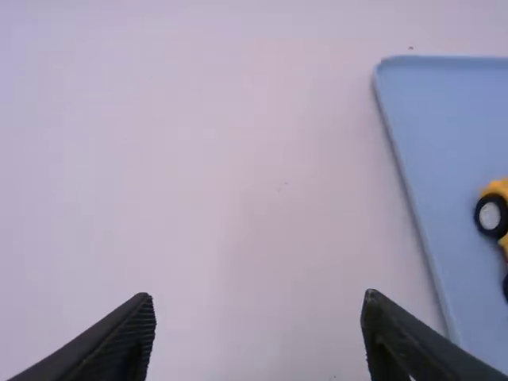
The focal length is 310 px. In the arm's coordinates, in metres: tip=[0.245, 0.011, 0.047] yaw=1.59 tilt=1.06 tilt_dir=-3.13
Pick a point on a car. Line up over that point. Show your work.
Car: at (490, 210)
Going straight down, the gripper lands at: (256, 351)
Offset right in the picture ≈ 0.153 m
Offset up in the picture ≈ 0.080 m
Picture right, in the arm's axes = (cos(yaw), sin(yaw)) = (cos(1.59), sin(1.59)) = (-0.019, 1.000)
Picture up, in the arm's axes = (-sin(yaw), cos(yaw)) = (-1.000, -0.019)
Move = offset right × picture right + offset up × picture up = 0.153 × (-0.019, 1.000) + 0.080 × (-1.000, -0.019) = (-0.083, 0.151) m
Goal = tip + move = (0.245, 0.011) + (-0.083, 0.151) = (0.162, 0.162) m
Length of the move = √((-0.083)² + 0.151²) = 0.172 m
Lined up before moving (within 0.02 m)? 0.172 ≥ 0.02, so no
